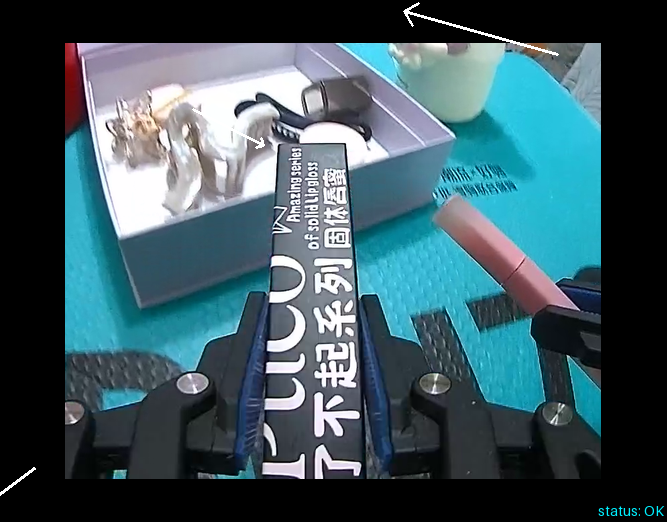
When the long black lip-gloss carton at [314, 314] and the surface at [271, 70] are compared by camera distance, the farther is the surface at [271, 70].
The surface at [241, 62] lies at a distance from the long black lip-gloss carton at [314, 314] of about 33.6 cm.
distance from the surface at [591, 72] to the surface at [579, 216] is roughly 35.8 cm
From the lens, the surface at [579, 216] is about 32.1 cm away.
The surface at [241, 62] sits 36.1 cm from the camera.
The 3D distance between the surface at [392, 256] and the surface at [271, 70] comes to 24.7 cm.
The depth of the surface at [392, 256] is 26.4 cm.
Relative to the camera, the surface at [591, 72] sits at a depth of 50.2 cm.
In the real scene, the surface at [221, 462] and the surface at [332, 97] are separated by 28.2 cm, point to point.
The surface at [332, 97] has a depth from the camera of 29.9 cm.
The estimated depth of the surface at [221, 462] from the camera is 7.1 cm.
